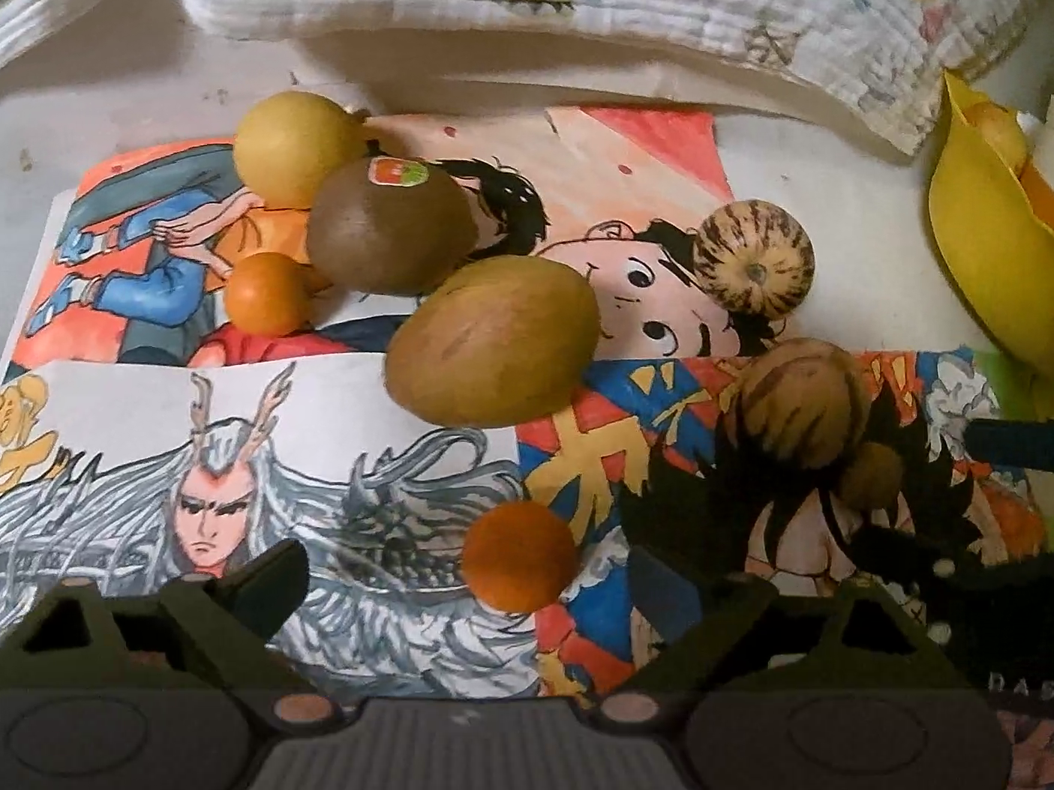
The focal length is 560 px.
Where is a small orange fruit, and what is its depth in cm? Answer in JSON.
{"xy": [517, 553], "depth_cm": 15.3}
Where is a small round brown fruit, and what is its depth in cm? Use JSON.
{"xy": [755, 258], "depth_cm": 19.2}
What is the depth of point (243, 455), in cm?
18.8
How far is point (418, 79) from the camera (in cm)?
23.1
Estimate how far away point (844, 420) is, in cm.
15.7
